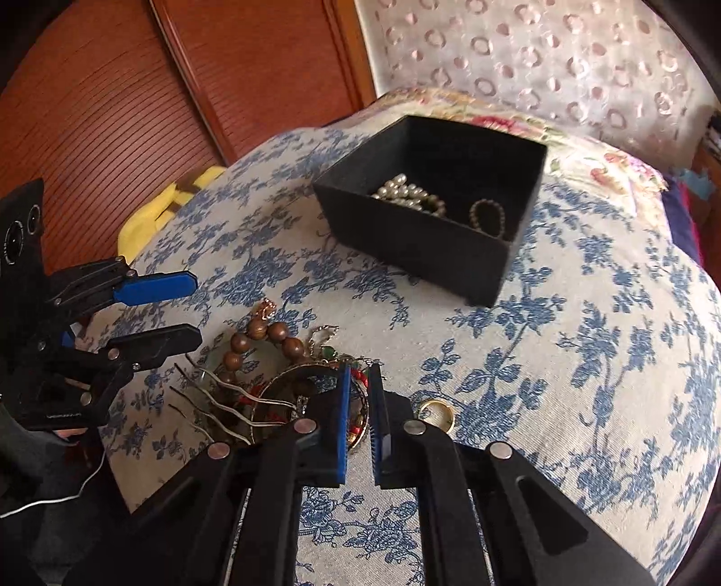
Operator: I'm wondering how far the black box seen at column 405, row 244 is from the spot at column 330, row 187.
A) 12 millimetres
B) 34 millimetres
C) 57 millimetres
D) 21 millimetres
Robot: C) 57 millimetres
Operator: Where along the depth axis is the silver hair comb seen at column 230, row 409, counting from the camera?
A) 149 millimetres
B) 71 millimetres
Robot: A) 149 millimetres
Operator: Distance from the silver hair comb seen at column 230, row 409 to the spot at column 301, row 79?
A) 1169 millimetres
B) 3551 millimetres
C) 2038 millimetres
D) 6190 millimetres
Robot: A) 1169 millimetres
Operator: Assess if the black box seen at column 405, row 244 is at a larger distance from the camera than the spot at column 516, row 240.
A) No
B) Yes
Robot: B) Yes
Operator: Could you estimate how much farther the spot at column 230, row 436 is from the camera than the spot at column 450, row 440?
A) 135 millimetres
B) 72 millimetres
C) 38 millimetres
D) 254 millimetres
Robot: B) 72 millimetres
